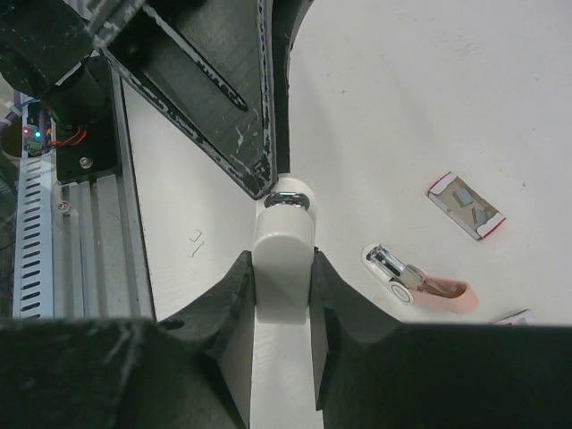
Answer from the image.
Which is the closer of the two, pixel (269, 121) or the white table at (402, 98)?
pixel (269, 121)
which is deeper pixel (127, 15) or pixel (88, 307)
pixel (88, 307)
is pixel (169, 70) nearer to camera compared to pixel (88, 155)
yes
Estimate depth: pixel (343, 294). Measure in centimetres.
~9.6 cm
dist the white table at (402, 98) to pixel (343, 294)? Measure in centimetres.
~40.8 cm
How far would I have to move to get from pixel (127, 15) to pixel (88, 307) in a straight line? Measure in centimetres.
~29.3 cm
